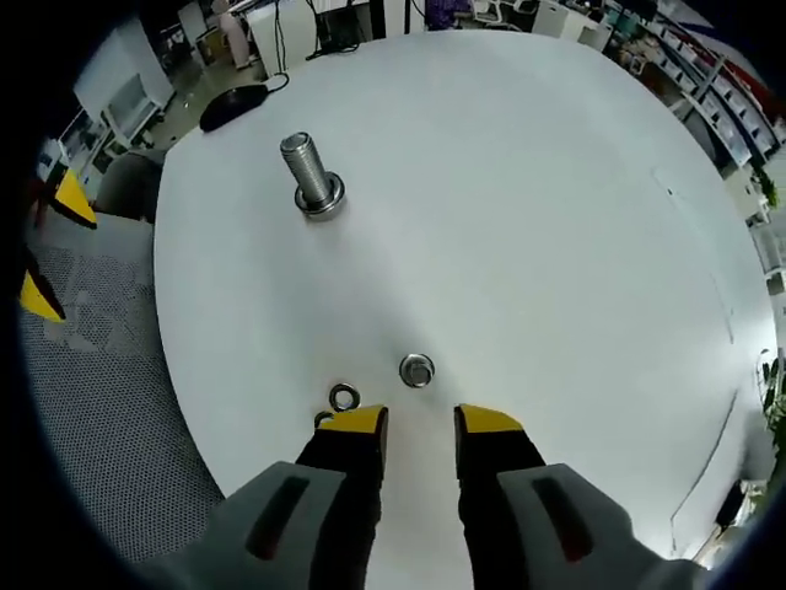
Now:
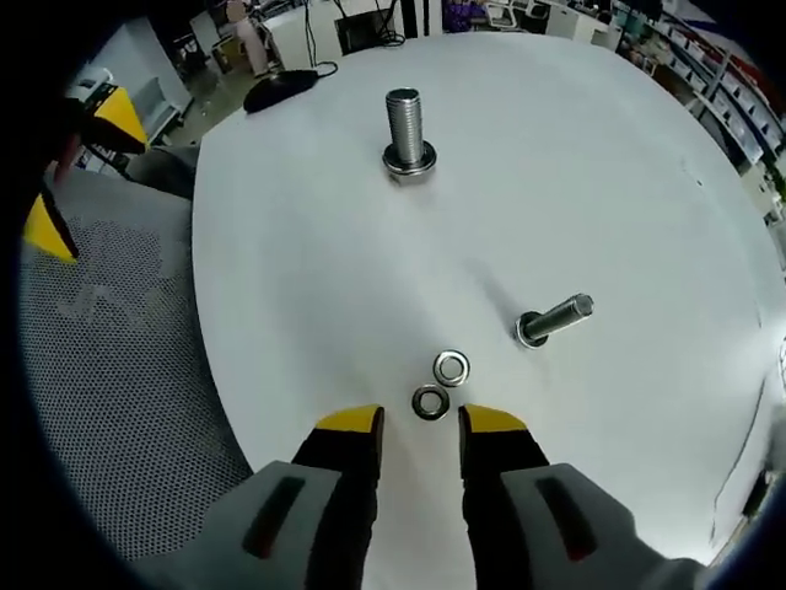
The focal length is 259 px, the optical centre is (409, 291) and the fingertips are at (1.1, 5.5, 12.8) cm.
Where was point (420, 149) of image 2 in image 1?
[326, 187]
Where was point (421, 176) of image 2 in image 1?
[331, 212]
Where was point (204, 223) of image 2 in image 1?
[165, 248]
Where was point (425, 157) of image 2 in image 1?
[332, 194]
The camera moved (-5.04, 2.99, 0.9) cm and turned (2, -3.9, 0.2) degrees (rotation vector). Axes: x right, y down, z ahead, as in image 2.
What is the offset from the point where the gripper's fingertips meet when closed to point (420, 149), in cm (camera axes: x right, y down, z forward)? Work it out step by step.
Same point in image 1: (326, 187)
Lens distortion: too large to triangulate
Depth ≈ 15.0 cm
Right of the camera ≈ 0.7 cm
Down from the camera ≈ -9.3 cm
From the fingertips = (right, down, depth) − fingertips = (0.7, -9.3, 15.0) − (1.1, 5.5, 12.8) = (-0.4, -14.8, 2.2) cm
Between the fingers? no
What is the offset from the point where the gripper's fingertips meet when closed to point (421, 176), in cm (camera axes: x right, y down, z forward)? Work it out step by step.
Same point in image 1: (331, 212)
Lens distortion: too large to triangulate
Depth ≈ 16.4 cm
Right of the camera ≈ 0.8 cm
Down from the camera ≈ -7.9 cm
From the fingertips = (right, down, depth) − fingertips = (0.8, -7.9, 16.4) − (1.1, 5.5, 12.8) = (-0.3, -13.4, 3.6) cm
Between the fingers? no
